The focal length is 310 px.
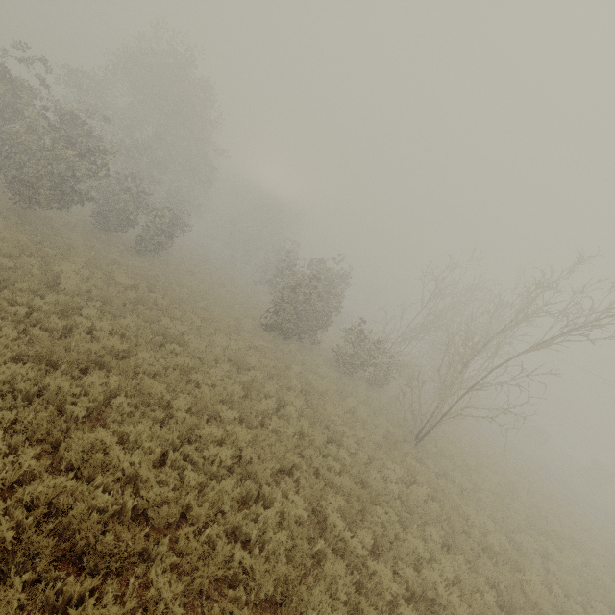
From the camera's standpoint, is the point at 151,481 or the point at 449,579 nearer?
the point at 151,481

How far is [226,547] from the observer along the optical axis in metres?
4.69

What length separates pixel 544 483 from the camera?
20953 millimetres

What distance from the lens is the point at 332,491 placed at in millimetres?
7875

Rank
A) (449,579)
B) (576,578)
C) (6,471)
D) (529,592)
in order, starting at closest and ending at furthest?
(6,471) < (449,579) < (529,592) < (576,578)

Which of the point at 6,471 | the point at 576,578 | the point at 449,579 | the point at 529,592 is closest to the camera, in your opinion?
the point at 6,471

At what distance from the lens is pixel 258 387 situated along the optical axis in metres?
11.1

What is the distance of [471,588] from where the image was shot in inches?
281

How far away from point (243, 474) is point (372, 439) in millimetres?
7267

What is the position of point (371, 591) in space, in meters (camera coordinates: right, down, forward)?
(1.22, 5.44, 5.89)

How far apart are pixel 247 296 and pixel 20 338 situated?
22.0m

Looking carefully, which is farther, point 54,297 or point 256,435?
point 54,297

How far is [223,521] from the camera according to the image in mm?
5586

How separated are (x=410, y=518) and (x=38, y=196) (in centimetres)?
2082

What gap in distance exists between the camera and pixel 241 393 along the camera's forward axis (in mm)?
9898

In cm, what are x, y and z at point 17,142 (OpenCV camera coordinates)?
(-1385, -788, 1470)

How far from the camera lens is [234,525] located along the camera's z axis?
5.64 meters

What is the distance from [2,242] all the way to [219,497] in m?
12.7

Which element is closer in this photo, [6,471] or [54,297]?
[6,471]

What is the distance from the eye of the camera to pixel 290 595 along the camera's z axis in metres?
5.09

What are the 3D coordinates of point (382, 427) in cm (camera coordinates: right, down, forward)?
(358, 567, 1459)
